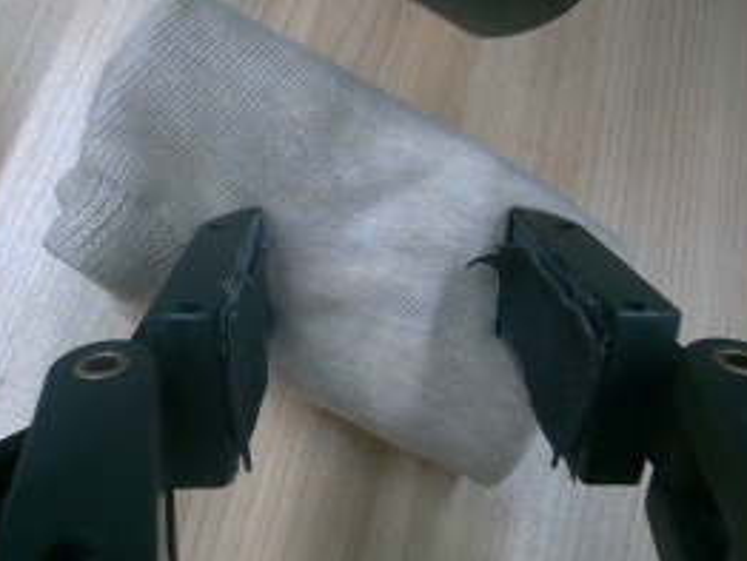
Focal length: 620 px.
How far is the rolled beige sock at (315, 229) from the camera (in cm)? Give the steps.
True span ≈ 7.0 cm
Edge pixels: (93, 106), (494, 328)
Apparent span = √((494 − 93)² + (328 − 106)²) = 458 px
Distance = focal length × true span / apparent span = 620 × 7.0 / 458 = 9.5 cm
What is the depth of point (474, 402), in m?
0.101
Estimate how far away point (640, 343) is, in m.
0.070
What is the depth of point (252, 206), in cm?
9.5
